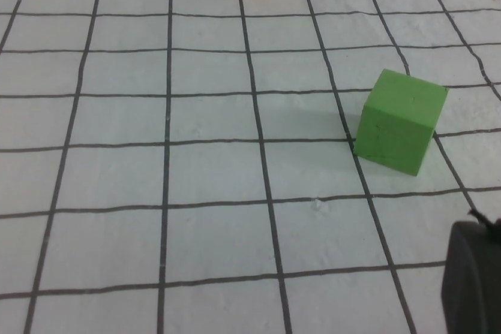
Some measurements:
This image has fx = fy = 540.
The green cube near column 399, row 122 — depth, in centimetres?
I'd say 25.9 cm.
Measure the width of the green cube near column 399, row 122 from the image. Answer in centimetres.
Something like 3.6 cm.
